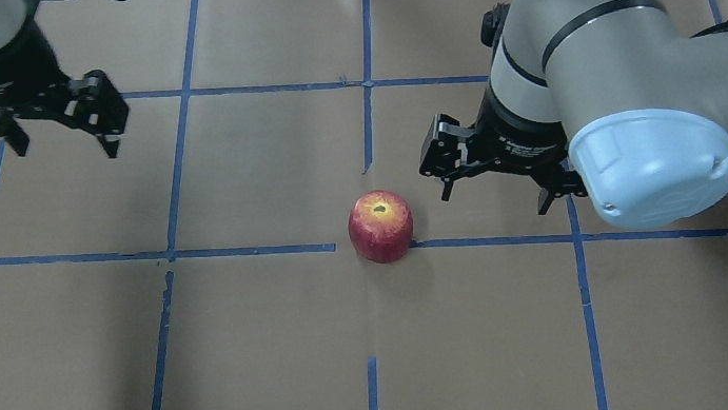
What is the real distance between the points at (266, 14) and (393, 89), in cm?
22.2
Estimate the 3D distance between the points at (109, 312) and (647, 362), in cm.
61.6
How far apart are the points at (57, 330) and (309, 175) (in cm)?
35.4
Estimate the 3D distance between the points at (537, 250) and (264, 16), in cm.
50.7
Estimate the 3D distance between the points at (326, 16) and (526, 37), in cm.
62.0
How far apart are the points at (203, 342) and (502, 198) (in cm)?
39.5
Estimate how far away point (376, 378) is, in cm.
81.6
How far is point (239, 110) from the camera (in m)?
0.982
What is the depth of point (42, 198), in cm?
94.1
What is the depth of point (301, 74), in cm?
99.5
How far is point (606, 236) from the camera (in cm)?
87.2
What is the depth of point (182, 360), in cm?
83.6
